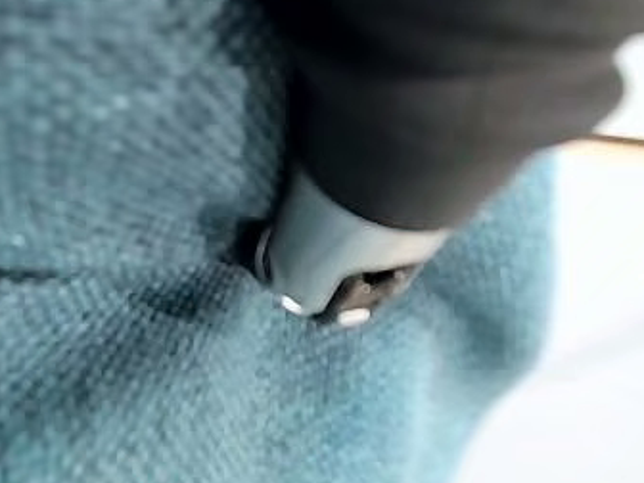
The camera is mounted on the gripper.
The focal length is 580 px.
Could you check which is nearer to the camera, the spot at pixel x=349, y=361 or the spot at pixel x=403, y=54?
Answer:
The spot at pixel x=403, y=54, by the look of it.
Could you check which is nearer to the camera, the spot at pixel x=102, y=177 or the spot at pixel x=489, y=307?
Answer:
The spot at pixel x=102, y=177, by the look of it.
At what distance from the camera does the spot at pixel x=207, y=152 appear?
Answer:
The spot at pixel x=207, y=152 sits about 3.1 inches away.
What's the depth of the spot at pixel x=242, y=150 in this frame?
Answer:
Maybe 3.2 inches.
What's the length of the vector from the spot at pixel x=349, y=361 to the spot at pixel x=403, y=54?
Answer:
They're about 2.8 inches apart.
2.5 inches: is the spot at pixel x=261, y=207 farther than that from the camera? Reply YES or NO.
Answer:
YES
The spot at pixel x=102, y=177 and the spot at pixel x=242, y=150: distance?
Answer:
~0.8 inches
